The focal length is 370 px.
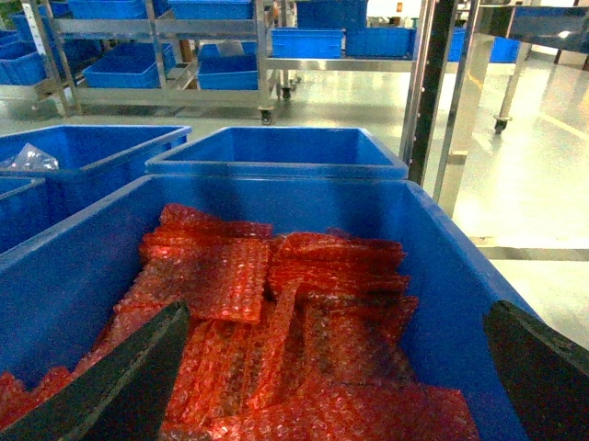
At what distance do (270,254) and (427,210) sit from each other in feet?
0.56

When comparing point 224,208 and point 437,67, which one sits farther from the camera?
point 437,67

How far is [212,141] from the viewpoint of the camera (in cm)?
75.6

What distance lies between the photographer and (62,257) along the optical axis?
299 millimetres

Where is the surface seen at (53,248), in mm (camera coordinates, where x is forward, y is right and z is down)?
(291, -195, 16)

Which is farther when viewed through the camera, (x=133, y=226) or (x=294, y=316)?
(x=133, y=226)

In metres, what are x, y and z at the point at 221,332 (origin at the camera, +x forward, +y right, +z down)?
(0.316, -0.068, 0.089)

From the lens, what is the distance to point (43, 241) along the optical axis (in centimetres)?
28.3

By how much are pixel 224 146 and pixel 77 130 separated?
391 mm

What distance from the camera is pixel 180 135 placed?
849 millimetres

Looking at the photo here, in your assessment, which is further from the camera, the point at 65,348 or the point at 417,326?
the point at 417,326

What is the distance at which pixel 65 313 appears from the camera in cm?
30.1

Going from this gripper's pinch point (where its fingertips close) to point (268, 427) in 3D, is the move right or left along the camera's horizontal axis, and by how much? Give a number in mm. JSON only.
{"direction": "left", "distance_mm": 28}

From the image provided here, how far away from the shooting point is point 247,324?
329 mm

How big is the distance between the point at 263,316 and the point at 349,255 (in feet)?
0.37

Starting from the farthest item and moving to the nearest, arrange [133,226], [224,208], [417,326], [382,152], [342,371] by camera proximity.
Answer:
[382,152] → [224,208] → [133,226] → [417,326] → [342,371]

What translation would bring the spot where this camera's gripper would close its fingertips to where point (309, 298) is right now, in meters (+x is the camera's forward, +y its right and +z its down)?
(0.268, 0.000, 0.047)

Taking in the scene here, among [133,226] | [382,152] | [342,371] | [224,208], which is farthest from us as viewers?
[382,152]

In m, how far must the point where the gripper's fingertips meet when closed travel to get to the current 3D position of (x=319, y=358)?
0.22

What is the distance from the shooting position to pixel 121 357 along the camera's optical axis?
0.07 meters

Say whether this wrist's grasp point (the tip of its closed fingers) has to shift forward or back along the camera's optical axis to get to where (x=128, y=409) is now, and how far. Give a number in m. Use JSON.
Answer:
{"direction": "back", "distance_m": 0.031}

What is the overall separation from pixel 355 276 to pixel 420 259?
6.7 cm

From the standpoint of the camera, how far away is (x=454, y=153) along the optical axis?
0.70 metres

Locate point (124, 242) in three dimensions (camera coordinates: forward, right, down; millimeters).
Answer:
(392, -187, 14)

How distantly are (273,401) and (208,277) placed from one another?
156mm

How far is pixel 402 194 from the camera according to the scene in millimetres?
463

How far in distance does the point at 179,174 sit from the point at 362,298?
0.28 meters
